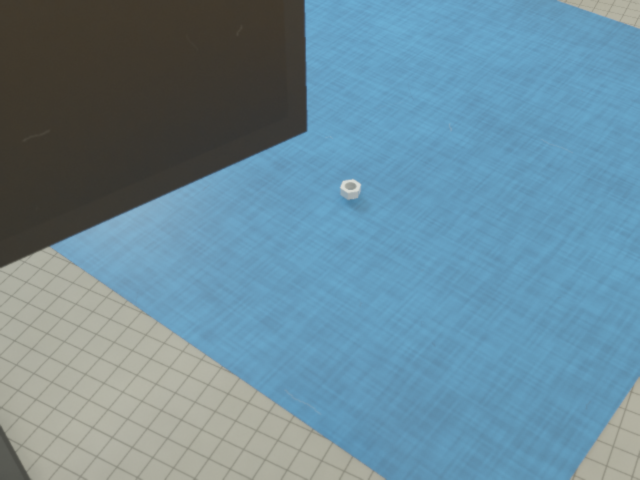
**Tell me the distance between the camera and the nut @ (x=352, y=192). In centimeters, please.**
45.1

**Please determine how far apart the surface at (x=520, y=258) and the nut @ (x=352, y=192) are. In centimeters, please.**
9.2

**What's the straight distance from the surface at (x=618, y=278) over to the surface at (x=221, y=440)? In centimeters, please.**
20.2

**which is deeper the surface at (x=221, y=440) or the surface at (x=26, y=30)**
surface at (x=221, y=440)

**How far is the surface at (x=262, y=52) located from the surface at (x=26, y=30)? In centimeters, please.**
8.4

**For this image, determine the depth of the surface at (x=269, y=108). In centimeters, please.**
31.2

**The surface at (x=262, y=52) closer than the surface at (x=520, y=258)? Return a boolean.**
true

